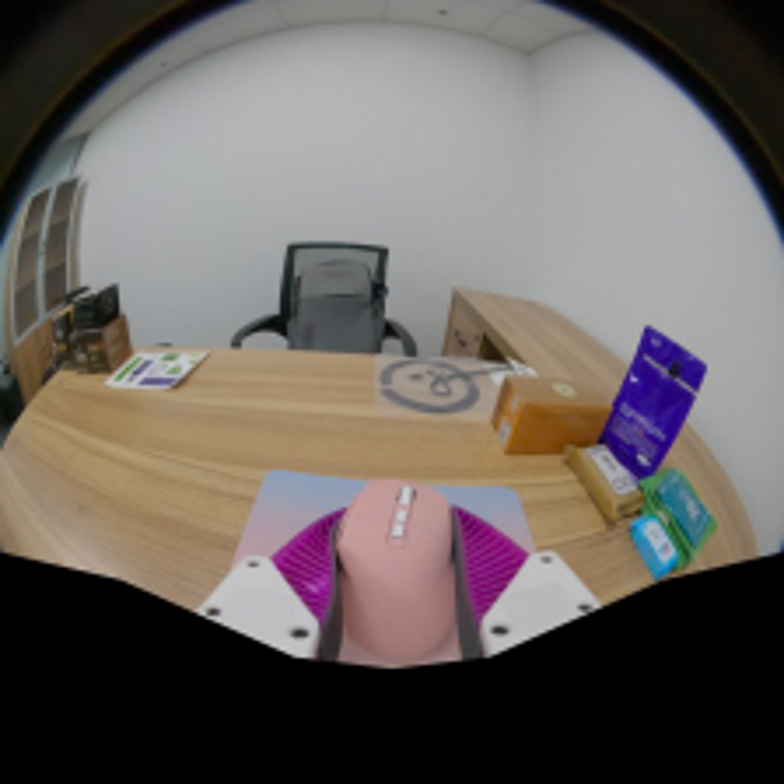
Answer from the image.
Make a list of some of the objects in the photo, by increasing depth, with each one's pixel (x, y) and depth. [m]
- brown package: [614, 491], 0.256 m
- brown package: [530, 414], 0.327 m
- white printed booklet: [141, 369], 0.434 m
- wooden cabinet: [470, 334], 1.031 m
- black office chair: [330, 292], 1.046 m

